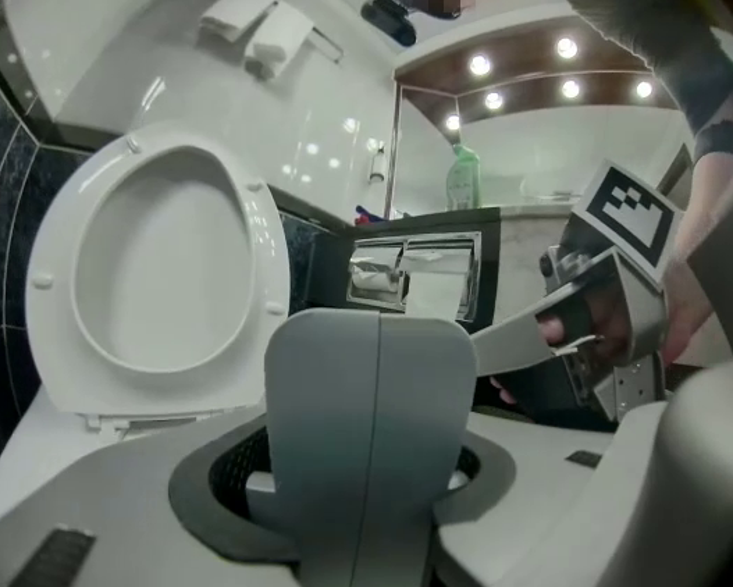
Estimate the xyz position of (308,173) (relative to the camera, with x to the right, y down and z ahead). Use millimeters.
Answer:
(-186, -403, 627)

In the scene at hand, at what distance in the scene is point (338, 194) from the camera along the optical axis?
0.73m

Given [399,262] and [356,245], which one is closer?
[399,262]

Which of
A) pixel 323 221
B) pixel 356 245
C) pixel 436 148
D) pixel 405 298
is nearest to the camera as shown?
pixel 405 298

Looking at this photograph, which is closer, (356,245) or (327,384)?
(327,384)

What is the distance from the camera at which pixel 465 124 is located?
3.930 ft

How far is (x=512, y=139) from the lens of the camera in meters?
1.18

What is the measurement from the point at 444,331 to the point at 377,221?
52.8 cm

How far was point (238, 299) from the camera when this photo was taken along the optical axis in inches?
10.75

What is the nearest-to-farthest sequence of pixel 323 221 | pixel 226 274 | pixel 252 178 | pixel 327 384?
pixel 327 384 < pixel 226 274 < pixel 252 178 < pixel 323 221

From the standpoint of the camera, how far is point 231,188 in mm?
272

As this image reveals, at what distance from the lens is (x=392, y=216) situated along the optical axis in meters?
0.95

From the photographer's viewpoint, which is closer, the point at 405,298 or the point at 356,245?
the point at 405,298

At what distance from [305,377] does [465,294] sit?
14.25 inches

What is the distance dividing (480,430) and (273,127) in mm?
786

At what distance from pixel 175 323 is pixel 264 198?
24.2cm

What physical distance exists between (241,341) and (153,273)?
6.28 inches

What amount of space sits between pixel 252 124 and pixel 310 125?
0.22 metres

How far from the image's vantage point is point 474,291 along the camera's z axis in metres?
0.36

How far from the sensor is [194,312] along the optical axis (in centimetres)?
23.3

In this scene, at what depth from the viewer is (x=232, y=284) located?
10.75 inches

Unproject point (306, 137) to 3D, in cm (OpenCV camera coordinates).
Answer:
(-19.1, -53.6, 60.3)

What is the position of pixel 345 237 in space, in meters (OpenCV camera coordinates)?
(-0.057, -0.159, 0.578)
